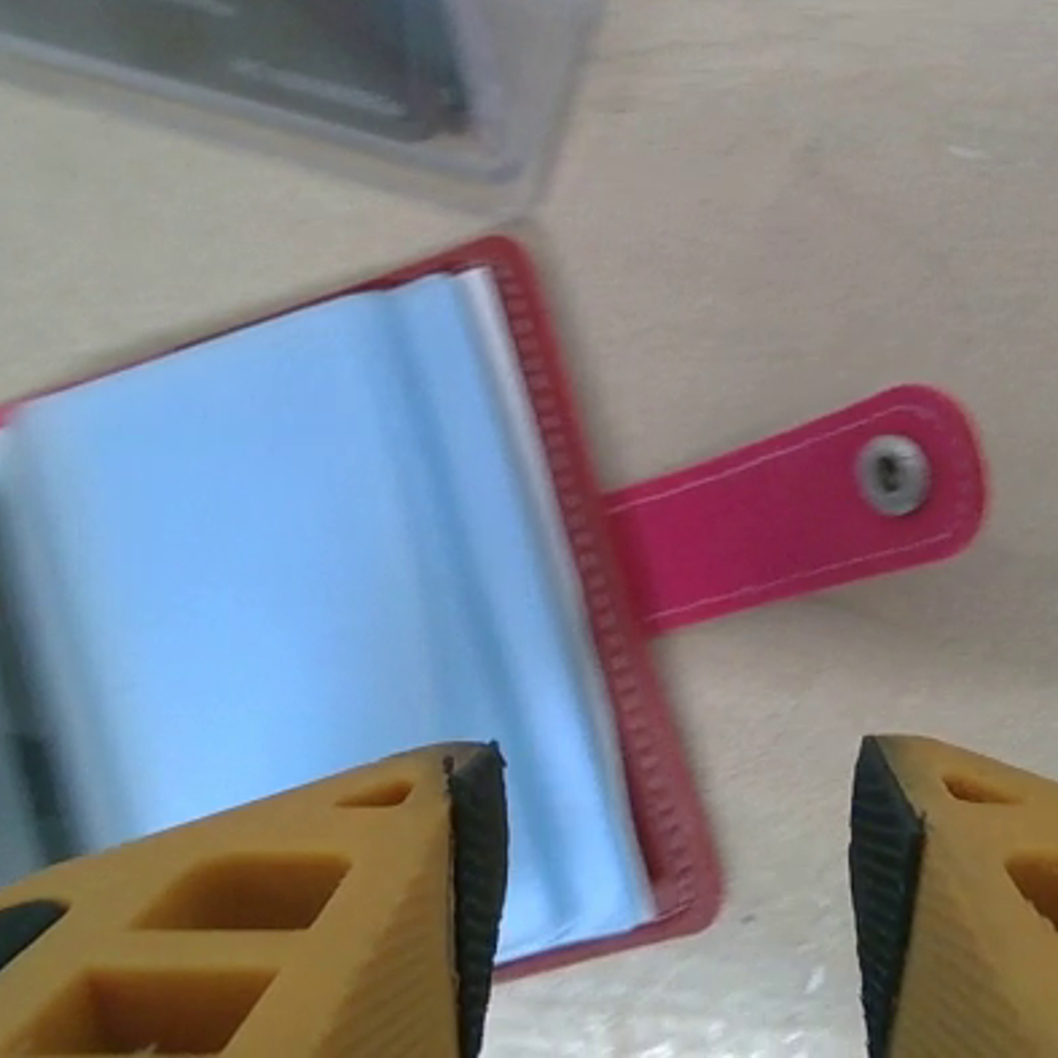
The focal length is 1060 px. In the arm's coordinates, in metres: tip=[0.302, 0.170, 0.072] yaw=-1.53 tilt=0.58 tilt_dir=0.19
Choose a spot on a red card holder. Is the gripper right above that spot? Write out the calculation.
Red card holder: pixel (766, 522)
Spot straight below the gripper: (726, 683)
Error right in the image: about 0.006 m
Error up in the image: about 0.024 m
Image right, in the arm's axes = (cos(yaw), sin(yaw)) = (cos(-1.53), sin(-1.53)) = (0.041, -0.999)
Image up, in the arm's axes = (-sin(yaw), cos(yaw)) = (0.999, 0.041)
Move = error right * image right + error up * image up = 0.006 * (0.041, -0.999) + 0.024 * (0.999, 0.041) = (0.024, -0.005) m
Goal = tip + move = (0.302, 0.170) + (0.024, -0.005) = (0.326, 0.165) m
Length of the move = sqrt(0.024^2 + (-0.005)^2) = 0.025 m
Lined up (within 0.02 m)? 0.025 >= 0.02, so no
